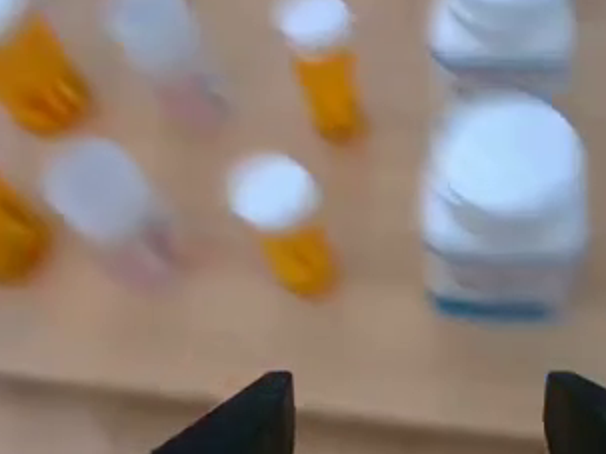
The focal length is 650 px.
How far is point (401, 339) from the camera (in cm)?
25.0
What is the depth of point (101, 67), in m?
0.333
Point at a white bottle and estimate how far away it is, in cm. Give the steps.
Position in the image: (505, 177)
Edges: (421, 206), (587, 206)
Size in pixels = 587 - 421 = 166 px
Physical size: about 5.0 cm
Depth = focal length * physical size / size in pixels = 650 * 5.0 / 166 = 19.6 cm
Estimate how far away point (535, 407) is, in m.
0.232
